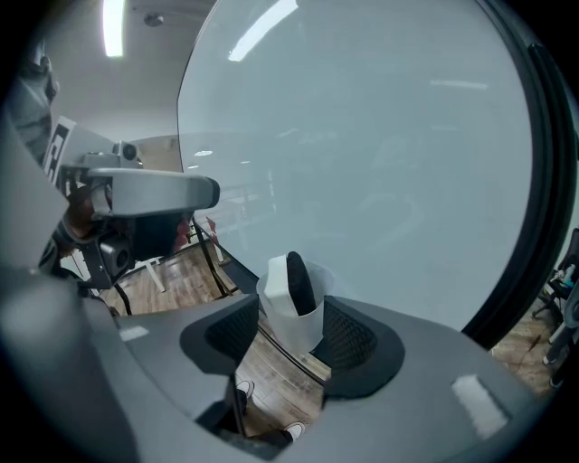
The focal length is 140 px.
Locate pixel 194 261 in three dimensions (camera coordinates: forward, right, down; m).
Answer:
(1.811, -1.475, 0.493)

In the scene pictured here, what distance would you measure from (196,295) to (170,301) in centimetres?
34.8

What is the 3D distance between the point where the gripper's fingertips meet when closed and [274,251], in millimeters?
122

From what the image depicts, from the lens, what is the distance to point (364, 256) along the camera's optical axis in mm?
119

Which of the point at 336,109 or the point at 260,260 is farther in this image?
the point at 260,260

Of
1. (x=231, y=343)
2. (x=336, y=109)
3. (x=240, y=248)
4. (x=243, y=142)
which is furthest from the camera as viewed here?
(x=240, y=248)

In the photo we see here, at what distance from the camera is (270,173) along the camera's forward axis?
172mm

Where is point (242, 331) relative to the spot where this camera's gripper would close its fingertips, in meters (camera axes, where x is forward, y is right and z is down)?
(-0.027, -0.026, 0.018)

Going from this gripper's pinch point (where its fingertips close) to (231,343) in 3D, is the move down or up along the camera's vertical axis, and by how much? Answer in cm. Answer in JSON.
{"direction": "down", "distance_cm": 1.9}

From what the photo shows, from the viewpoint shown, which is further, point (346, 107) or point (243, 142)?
point (243, 142)

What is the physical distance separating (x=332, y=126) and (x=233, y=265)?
0.385m

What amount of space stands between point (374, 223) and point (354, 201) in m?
0.025

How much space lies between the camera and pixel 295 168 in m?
0.141

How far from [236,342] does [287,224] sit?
0.139 metres

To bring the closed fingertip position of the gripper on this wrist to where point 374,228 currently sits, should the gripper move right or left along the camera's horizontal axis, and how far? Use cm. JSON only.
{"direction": "right", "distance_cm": 7.7}

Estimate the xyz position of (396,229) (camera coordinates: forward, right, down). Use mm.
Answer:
(91, 83, 0)

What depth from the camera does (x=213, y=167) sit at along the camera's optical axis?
305mm

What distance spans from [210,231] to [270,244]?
43.1 cm

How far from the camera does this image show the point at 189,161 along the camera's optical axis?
50.5 cm

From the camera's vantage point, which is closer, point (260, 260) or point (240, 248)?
point (260, 260)

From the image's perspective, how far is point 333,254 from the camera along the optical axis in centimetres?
14.4

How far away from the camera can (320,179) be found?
125mm

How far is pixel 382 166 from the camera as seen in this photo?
85mm

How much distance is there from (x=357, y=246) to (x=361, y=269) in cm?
2.6

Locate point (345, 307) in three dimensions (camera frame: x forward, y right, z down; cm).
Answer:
(8.2, 3.7, 5.2)

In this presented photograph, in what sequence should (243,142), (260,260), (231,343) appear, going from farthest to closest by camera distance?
(260,260)
(243,142)
(231,343)

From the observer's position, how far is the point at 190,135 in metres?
0.405
